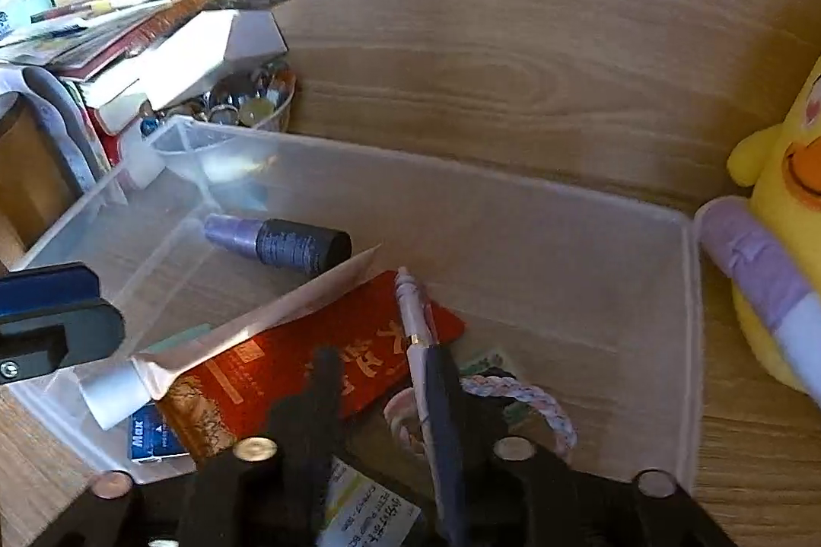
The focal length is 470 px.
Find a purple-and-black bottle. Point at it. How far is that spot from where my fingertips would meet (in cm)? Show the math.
Where the fingertips would meet: at (382, 374), depth ≈ 12.9 cm
Purple-and-black bottle: at (277, 243), depth ≈ 23.2 cm
Forward = object depth − fingertip depth = 23.2 − 12.9 = 10.3 cm
Right of the fingertips ≈ -5.2 cm
Down from the fingertips ≈ -3.7 cm
Total distance = √(forward² + right² + down²) = √(10.3² + (-5.2)² + (-3.7)²) = 12.1 cm
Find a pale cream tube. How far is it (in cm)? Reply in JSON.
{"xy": [233, 335], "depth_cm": 18.6}
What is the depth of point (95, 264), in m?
0.205
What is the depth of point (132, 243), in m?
0.226
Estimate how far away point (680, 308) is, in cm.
13.5
